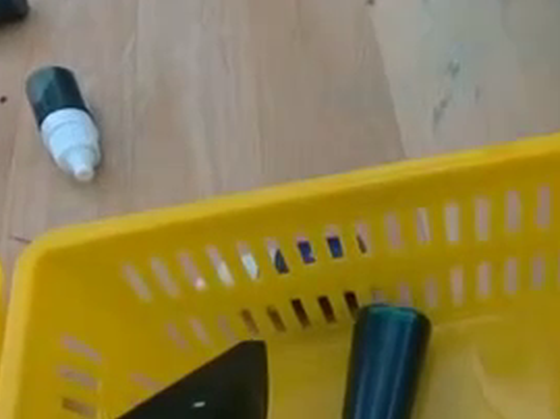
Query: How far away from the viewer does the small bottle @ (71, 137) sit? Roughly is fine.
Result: 23 centimetres.
